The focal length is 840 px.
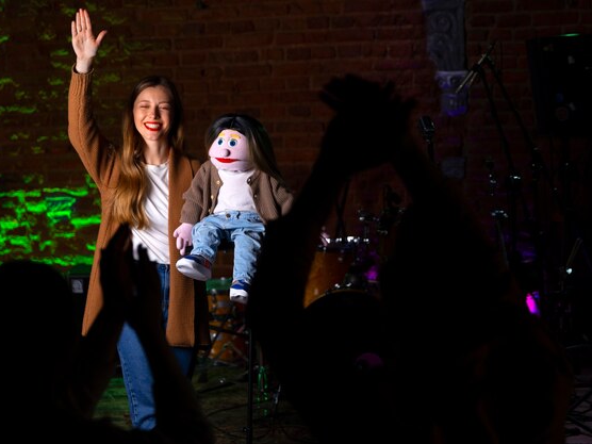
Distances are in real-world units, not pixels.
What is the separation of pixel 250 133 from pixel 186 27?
3.06m

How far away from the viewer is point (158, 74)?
251 inches

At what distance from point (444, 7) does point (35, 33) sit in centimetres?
309

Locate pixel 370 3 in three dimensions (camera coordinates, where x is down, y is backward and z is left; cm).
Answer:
(-158, -610, -54)

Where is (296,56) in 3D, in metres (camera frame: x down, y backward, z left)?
(-1.22, -6.21, 0.00)

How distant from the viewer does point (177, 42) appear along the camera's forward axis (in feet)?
20.7

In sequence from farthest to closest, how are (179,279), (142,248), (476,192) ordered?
(476,192) → (179,279) → (142,248)

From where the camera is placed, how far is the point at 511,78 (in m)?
6.05

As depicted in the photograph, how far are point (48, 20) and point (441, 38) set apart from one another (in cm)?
297

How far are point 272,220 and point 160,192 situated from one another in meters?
2.09

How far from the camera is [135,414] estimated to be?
3064 mm

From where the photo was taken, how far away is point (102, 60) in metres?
6.37

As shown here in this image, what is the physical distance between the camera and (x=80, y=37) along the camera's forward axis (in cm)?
320

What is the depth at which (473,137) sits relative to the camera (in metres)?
6.10

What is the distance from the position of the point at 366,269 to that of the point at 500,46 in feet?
6.95

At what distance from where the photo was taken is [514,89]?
6.06 meters

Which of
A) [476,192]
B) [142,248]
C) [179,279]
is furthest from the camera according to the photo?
[476,192]

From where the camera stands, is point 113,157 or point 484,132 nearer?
point 113,157

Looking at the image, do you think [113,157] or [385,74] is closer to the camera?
[113,157]

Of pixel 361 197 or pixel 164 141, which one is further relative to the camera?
pixel 361 197

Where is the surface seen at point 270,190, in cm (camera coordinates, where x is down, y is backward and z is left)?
(-13, -343, 10)

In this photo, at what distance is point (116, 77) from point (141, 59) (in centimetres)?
23

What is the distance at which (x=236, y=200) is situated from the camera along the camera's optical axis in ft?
11.3
